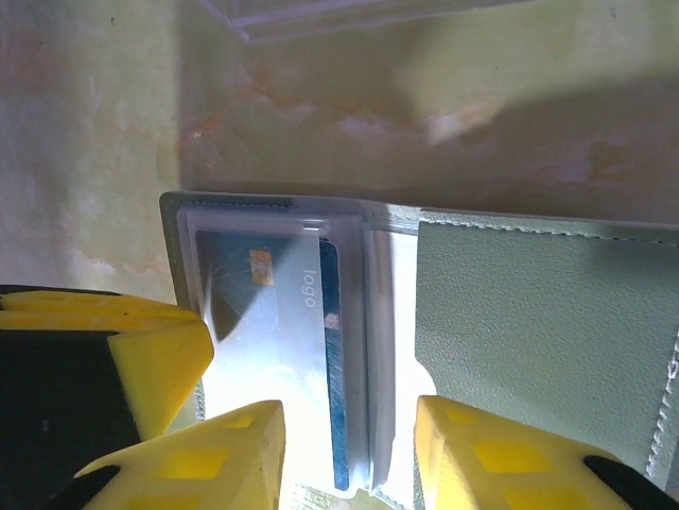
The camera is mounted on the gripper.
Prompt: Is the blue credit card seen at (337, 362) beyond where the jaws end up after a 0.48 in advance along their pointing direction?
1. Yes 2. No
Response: 1. Yes

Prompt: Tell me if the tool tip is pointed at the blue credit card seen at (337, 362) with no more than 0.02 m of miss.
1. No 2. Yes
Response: 2. Yes

